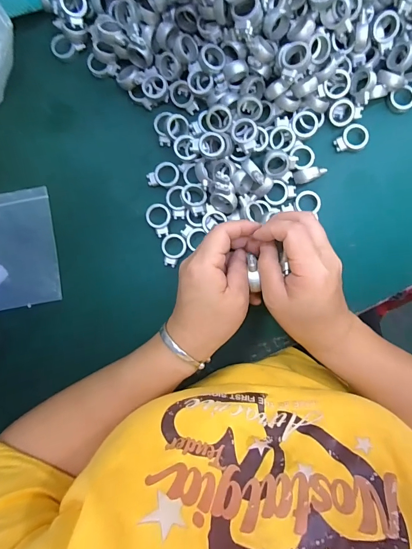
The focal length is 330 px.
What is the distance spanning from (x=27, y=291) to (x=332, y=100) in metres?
0.380

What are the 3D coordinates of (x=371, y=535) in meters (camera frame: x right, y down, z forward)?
(0.086, 0.133, 0.175)

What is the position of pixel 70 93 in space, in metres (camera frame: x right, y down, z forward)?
(-0.148, -0.200, 0.350)

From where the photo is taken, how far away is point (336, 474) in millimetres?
209

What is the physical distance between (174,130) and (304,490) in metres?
0.321

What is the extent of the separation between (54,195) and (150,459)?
28.2cm

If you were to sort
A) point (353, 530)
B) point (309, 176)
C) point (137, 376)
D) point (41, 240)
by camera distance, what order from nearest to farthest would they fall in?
point (353, 530)
point (137, 376)
point (309, 176)
point (41, 240)

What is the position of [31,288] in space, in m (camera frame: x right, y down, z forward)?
(-0.187, 0.013, 0.365)

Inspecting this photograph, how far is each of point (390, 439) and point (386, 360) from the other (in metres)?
0.082

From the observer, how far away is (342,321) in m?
0.275

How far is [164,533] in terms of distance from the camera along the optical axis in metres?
0.176

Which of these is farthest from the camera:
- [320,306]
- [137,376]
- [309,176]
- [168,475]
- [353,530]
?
[309,176]

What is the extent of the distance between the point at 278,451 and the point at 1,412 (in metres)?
0.321

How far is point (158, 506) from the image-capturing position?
0.186 metres

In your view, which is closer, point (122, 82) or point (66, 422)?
point (66, 422)

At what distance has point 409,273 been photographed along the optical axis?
32.8cm

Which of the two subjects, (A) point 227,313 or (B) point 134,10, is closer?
(A) point 227,313

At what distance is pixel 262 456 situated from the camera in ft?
0.730

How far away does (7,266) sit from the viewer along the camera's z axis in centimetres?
36.8

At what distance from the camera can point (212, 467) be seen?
217mm

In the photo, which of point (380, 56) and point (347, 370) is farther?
point (380, 56)

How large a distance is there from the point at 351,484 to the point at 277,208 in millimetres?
233

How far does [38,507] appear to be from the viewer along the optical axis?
8.85 inches
